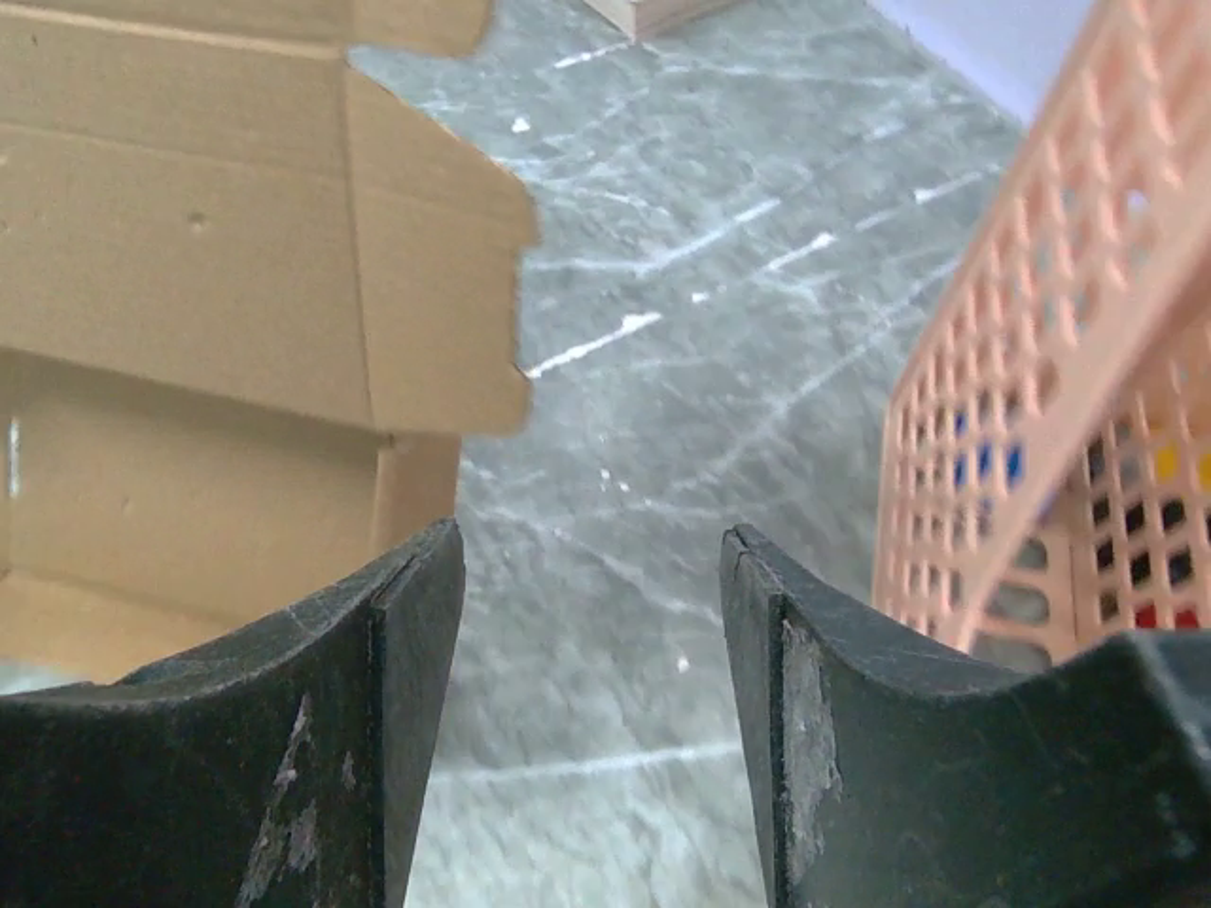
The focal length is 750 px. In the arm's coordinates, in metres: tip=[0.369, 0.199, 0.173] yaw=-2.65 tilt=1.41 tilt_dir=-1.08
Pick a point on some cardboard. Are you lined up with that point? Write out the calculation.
Cardboard: pixel (258, 263)
Where the gripper would land if lowered straight down: (626, 704)
Gap right in the image ≈ -0.083 m
Gap up in the image ≈ 0.066 m
Image right, in the arm's axes = (cos(yaw), sin(yaw)) = (cos(-2.65), sin(-2.65)) = (-0.882, -0.472)
Image up, in the arm's axes = (-sin(yaw), cos(yaw)) = (0.472, -0.882)
Move = gap right × image right + gap up × image up = -0.083 × (-0.882, -0.472) + 0.066 × (0.472, -0.882) = (0.104, -0.019) m
Target = tip + move = (0.369, 0.199) + (0.104, -0.019) = (0.473, 0.180) m
Length of the move = √(0.104² + (-0.019)²) = 0.106 m
Lined up (within 0.02 m)? 0.106 ≥ 0.02, so no
